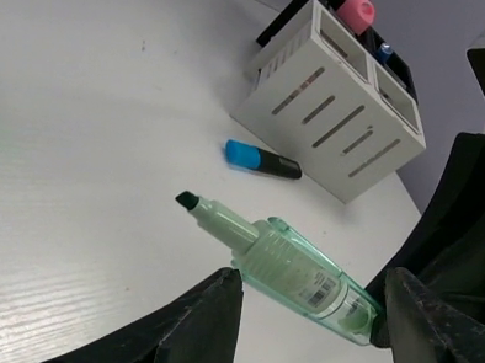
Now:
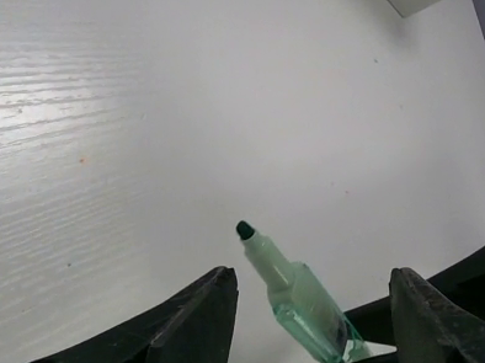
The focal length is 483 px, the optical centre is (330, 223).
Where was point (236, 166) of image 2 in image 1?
hidden
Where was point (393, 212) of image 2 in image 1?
hidden
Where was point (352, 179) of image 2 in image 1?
hidden
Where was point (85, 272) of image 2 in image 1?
hidden
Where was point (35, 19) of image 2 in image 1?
[106, 215]
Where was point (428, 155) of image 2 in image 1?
hidden
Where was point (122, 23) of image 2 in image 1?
[152, 216]
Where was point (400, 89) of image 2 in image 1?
[347, 250]
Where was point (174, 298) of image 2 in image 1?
on the gripper
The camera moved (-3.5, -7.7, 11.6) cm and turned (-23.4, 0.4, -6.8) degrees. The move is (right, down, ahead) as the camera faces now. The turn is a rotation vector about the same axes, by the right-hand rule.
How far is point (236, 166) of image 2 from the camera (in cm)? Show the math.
In image 1: hidden, so can't triangulate
Estimated depth ≈ 25.2 cm
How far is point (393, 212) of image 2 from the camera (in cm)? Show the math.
In image 1: hidden, so can't triangulate
Estimated depth ≈ 36.6 cm
